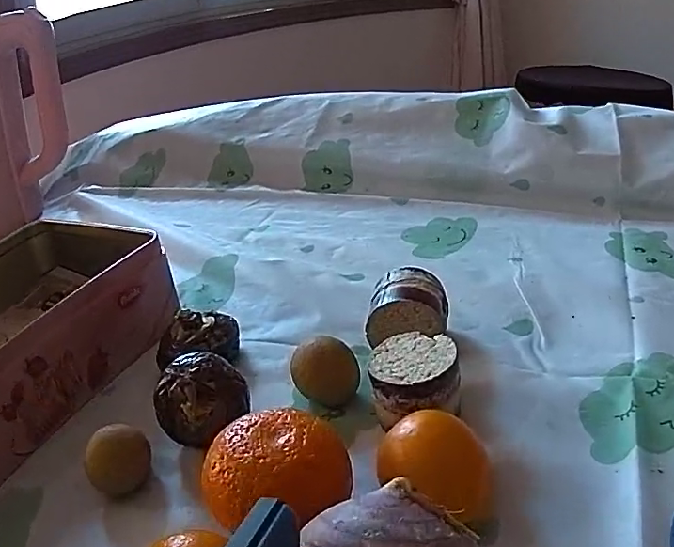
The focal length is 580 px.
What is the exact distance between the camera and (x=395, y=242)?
35.3 cm

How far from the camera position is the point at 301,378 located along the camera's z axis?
0.222 m

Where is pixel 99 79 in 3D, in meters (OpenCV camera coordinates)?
(-0.594, -0.472, 1.263)

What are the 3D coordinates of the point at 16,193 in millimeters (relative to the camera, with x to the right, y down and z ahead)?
(-323, -87, 508)

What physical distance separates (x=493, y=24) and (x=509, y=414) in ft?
7.795

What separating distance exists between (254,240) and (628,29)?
231.4cm

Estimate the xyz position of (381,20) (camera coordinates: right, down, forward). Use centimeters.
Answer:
(11.5, -91.9, 195.5)

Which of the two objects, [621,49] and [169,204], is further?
[621,49]

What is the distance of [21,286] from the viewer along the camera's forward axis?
1.183 feet

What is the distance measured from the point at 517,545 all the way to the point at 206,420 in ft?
0.377

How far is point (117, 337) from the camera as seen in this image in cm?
26.6

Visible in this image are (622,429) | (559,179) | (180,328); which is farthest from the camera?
(559,179)

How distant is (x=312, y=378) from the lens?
0.220 m

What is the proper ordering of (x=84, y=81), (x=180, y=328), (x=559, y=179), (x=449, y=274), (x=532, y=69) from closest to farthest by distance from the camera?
(x=180, y=328), (x=449, y=274), (x=559, y=179), (x=84, y=81), (x=532, y=69)

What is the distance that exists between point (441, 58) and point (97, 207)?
205.1 cm

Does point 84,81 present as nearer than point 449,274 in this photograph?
No

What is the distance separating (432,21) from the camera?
216.5cm

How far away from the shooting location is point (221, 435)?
17.1cm

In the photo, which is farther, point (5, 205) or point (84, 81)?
point (84, 81)

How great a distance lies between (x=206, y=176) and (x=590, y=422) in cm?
39.4

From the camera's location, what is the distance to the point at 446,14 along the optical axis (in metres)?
2.214

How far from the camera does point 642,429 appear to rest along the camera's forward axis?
179 millimetres

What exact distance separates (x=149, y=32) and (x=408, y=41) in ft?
3.587
